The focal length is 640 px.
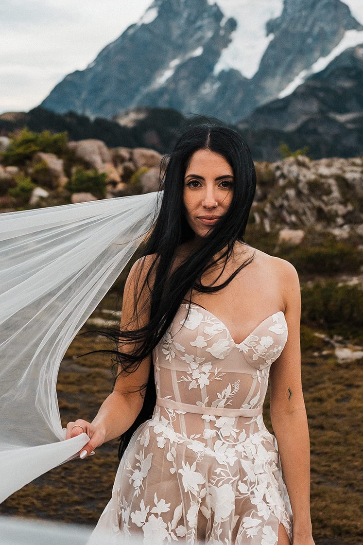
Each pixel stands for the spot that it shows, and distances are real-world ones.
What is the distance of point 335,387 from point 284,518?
4.95 meters

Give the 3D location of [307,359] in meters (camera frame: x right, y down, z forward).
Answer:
(1.51, 1.04, 7.71)

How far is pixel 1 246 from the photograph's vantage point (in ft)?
7.02

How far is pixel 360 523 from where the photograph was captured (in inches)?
160

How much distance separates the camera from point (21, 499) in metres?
4.43

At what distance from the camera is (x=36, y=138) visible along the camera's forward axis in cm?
2252

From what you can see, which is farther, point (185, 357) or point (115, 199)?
point (115, 199)

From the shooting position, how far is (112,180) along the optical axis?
2250cm

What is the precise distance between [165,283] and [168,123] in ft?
196

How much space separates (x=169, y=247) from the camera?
1.94 m

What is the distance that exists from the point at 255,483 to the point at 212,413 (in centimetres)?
23

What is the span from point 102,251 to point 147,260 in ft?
1.02

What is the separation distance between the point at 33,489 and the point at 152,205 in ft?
9.60

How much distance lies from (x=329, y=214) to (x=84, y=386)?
30.3 feet

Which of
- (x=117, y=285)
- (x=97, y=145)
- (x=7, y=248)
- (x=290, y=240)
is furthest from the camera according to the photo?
(x=97, y=145)

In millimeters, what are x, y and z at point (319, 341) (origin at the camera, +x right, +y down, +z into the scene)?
(1773, 877, 8229)

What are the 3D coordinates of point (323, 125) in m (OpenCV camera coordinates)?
(17.41, -18.07, 78.22)

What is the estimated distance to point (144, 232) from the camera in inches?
93.9

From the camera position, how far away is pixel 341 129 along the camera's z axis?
76943 millimetres

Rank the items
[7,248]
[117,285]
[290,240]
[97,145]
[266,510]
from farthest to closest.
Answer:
[97,145]
[290,240]
[117,285]
[7,248]
[266,510]

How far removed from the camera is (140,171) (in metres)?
22.2

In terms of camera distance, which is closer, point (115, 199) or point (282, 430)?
point (282, 430)

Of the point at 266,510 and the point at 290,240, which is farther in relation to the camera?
the point at 290,240
